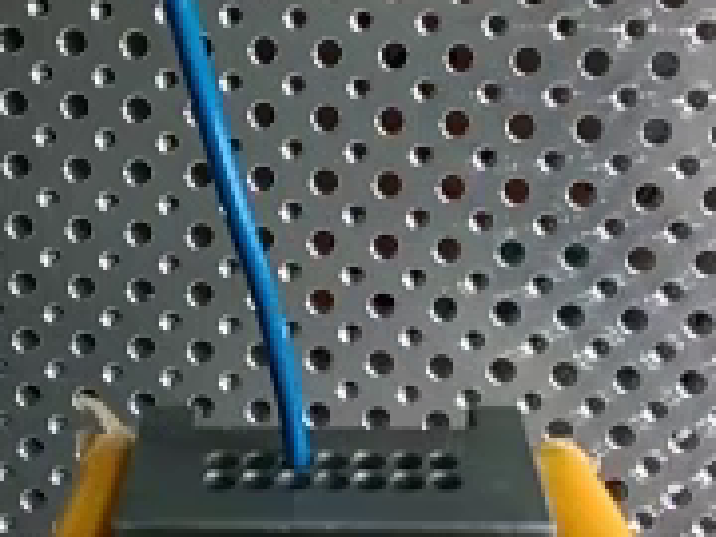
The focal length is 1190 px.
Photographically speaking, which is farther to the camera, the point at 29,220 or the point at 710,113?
the point at 29,220

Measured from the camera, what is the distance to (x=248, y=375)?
0.400 meters

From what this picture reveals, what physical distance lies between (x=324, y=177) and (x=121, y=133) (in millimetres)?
66

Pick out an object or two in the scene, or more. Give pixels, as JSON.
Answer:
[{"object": "dark grey connector", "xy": [332, 487]}, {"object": "blue cable", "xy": [204, 113]}]

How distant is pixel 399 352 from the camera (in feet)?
1.290

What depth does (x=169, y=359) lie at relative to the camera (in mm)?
400

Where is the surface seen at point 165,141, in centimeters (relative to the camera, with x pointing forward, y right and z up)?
(38.0, -6.1, 4.0)

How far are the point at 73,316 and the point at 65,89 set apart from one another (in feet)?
0.248

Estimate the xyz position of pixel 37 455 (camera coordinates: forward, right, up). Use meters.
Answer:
(0.414, -0.112, -0.066)

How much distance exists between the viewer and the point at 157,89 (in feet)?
1.230

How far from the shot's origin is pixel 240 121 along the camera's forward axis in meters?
0.375

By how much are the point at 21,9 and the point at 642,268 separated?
8.29 inches

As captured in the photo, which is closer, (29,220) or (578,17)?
(578,17)

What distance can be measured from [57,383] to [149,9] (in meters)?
0.131

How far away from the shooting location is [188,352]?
0.399 m

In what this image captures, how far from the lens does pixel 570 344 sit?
0.388 meters

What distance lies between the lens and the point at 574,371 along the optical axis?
393 mm

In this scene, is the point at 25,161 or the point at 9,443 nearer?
the point at 25,161
